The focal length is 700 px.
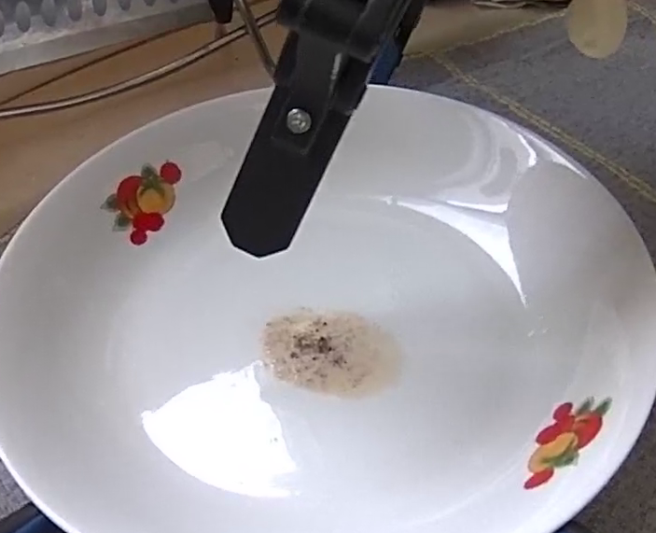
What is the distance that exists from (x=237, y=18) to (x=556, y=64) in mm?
154

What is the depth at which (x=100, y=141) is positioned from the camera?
28.8cm

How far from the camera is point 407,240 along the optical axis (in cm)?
21.2

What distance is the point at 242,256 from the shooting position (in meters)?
0.208

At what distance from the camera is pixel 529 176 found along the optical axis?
0.651ft

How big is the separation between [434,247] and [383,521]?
9.2 cm

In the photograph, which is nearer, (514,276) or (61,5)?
(514,276)

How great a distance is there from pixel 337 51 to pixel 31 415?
103 millimetres

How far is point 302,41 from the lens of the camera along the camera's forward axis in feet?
0.443

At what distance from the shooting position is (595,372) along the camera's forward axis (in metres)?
0.154

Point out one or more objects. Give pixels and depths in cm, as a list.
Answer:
- knife (76, 5): 23.7 cm
- plate (394, 462): 15.7 cm

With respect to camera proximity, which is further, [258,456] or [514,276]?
[514,276]

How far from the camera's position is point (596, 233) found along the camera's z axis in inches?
7.02

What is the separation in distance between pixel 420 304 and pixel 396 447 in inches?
1.85

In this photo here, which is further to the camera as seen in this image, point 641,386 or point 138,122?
point 138,122

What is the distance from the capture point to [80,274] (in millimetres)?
189

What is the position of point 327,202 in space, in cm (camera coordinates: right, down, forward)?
(0.0, -2.0, 22.1)

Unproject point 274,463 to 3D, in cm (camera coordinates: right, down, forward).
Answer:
(-1.2, 4.6, 16.0)
